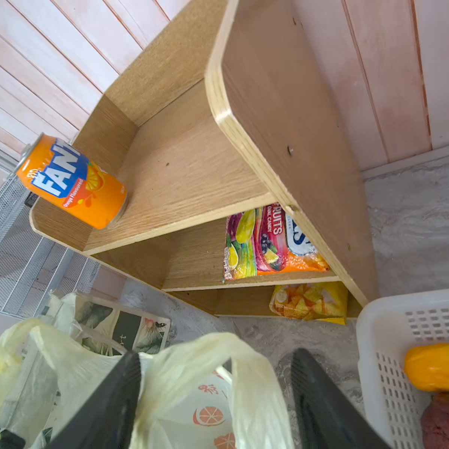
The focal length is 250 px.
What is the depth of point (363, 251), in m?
0.341
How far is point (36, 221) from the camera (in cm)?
32.6
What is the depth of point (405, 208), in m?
0.419
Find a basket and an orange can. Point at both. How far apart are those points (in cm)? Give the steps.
Basket: at (431, 318), depth ≈ 27.6 cm
Orange can: at (54, 170), depth ≈ 26.8 cm
Difference across the image ≈ 43.6 cm
Depth difference = 27.6 - 26.8 = 0.8 cm
Total distance = sqrt(difference across the image^2 + depth difference^2) = sqrt(43.6^2 + 0.8^2) = 43.6 cm
